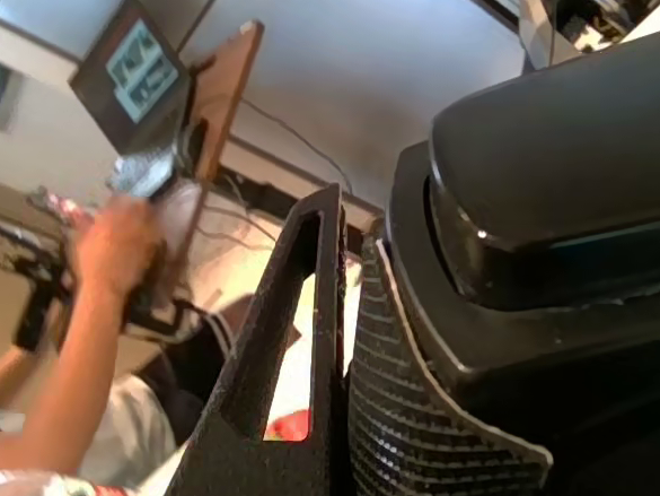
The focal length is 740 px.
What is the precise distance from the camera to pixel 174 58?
55.46 inches

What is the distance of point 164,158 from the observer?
1.342 metres

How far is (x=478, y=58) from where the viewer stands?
179.3 centimetres

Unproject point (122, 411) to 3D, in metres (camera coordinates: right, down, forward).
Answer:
(-0.298, 0.237, 1.058)

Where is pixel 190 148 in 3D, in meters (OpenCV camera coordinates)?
(-0.241, -0.171, 1.278)

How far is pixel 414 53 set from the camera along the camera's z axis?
1.776 meters

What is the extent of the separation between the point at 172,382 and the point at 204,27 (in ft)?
2.750

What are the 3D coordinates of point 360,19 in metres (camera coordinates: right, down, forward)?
(0.074, -0.530, 1.703)

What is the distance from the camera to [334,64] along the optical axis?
5.881ft

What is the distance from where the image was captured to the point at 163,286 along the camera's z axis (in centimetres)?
117.0

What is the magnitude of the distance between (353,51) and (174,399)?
99.5 centimetres

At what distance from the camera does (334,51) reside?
5.793 ft

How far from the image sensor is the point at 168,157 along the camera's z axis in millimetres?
1325

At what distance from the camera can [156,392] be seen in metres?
1.130
